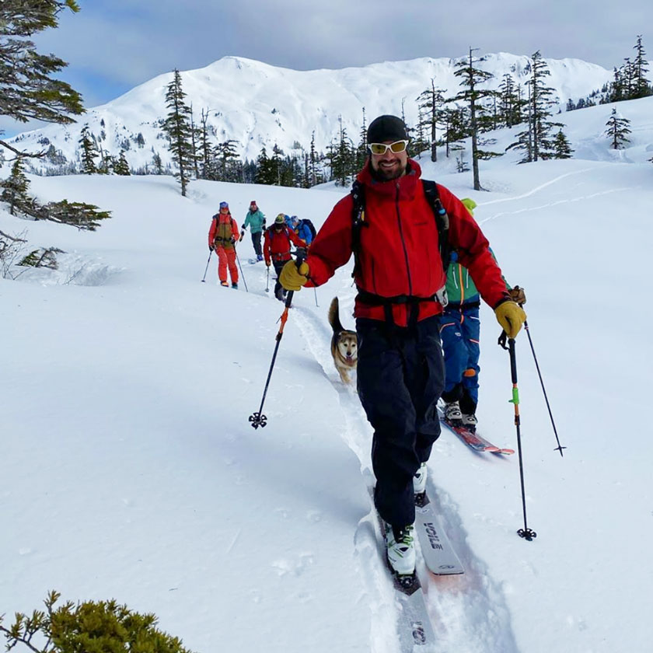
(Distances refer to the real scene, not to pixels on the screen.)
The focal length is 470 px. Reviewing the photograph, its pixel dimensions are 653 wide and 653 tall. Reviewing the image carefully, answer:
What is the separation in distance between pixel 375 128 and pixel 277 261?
977 cm

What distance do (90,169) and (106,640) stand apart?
56.7m

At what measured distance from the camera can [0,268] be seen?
43.3 feet

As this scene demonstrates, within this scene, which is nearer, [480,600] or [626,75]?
[480,600]

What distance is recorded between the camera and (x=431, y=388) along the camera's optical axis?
3.03 m

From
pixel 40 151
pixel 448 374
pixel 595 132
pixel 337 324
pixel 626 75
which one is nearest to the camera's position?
pixel 448 374

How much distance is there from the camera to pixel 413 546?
115 inches

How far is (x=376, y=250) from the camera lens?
2.88 m

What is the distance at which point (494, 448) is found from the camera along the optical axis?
4848 mm

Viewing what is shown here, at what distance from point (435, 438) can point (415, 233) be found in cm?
136

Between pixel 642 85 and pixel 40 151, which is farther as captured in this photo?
pixel 642 85

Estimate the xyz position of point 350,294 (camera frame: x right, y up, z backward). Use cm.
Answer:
(68, 90, -1318)

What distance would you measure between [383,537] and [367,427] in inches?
75.4

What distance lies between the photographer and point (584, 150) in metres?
56.2

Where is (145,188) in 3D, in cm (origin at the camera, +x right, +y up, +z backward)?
(-1328, 1014, -3478)

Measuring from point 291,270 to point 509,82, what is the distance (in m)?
82.5

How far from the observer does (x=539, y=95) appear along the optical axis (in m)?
47.4

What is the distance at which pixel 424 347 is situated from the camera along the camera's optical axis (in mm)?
3020

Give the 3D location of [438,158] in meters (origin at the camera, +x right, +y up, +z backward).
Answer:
(14.41, 21.64, -61.12)

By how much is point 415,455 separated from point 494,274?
1.31 m

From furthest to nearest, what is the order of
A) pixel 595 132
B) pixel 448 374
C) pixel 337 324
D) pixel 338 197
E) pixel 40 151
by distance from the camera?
pixel 595 132 > pixel 338 197 > pixel 40 151 > pixel 337 324 > pixel 448 374

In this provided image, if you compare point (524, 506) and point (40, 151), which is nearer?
point (524, 506)

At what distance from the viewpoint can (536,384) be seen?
7094 millimetres
